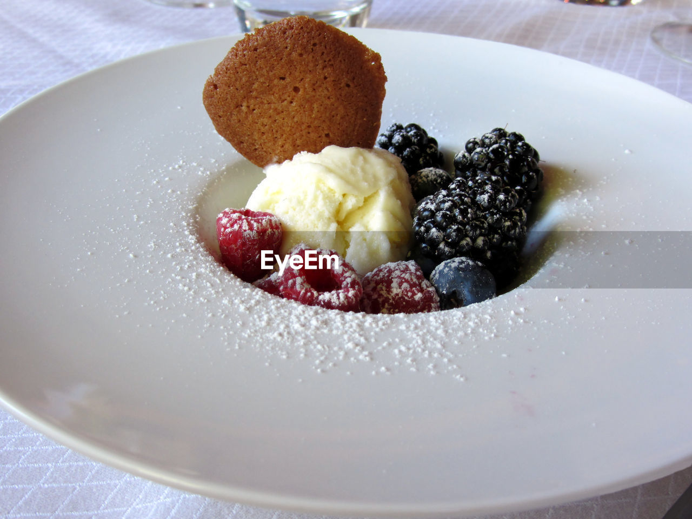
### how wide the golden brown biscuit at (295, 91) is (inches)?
Around 2.2 in, I'd say.

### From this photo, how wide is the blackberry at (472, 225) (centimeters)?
Just about 2.4 cm.

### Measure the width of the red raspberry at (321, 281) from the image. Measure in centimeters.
Just about 2.2 cm.

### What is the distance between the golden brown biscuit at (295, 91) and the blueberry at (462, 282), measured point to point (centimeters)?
Looks like 7.9 cm.

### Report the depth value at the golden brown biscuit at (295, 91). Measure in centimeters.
Depth: 29.0 cm.

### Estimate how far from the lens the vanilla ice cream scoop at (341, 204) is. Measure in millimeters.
291 mm.

